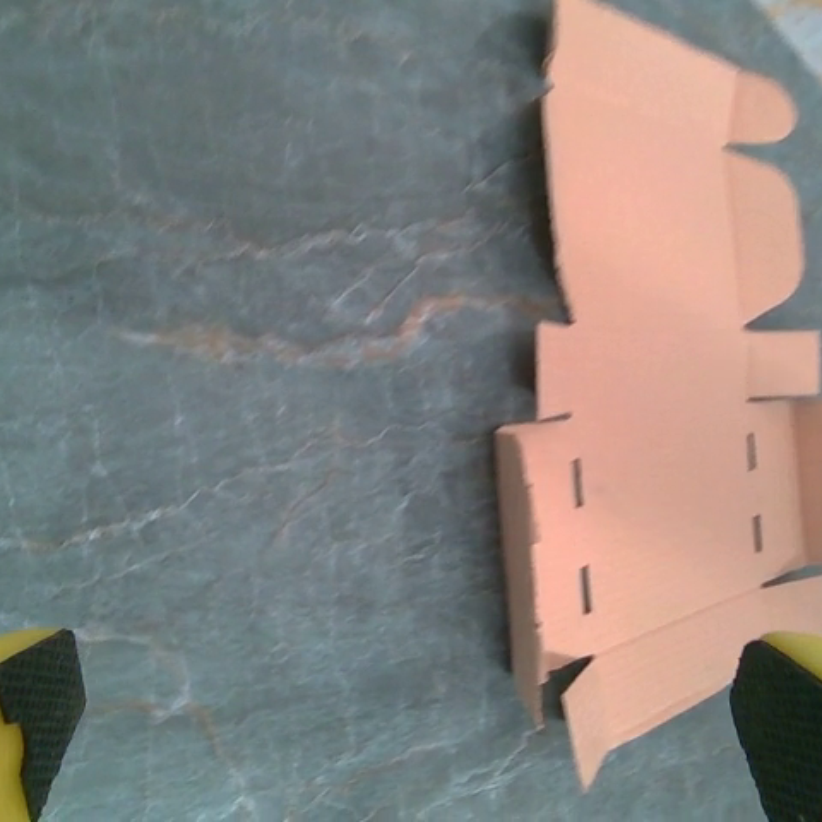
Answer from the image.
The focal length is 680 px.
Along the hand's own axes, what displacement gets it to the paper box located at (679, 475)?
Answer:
right by 131 mm, down by 99 mm, forward by 216 mm
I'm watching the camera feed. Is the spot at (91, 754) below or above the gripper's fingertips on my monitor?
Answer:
below
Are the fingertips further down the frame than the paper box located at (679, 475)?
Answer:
yes
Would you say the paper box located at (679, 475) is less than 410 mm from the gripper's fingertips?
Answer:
yes
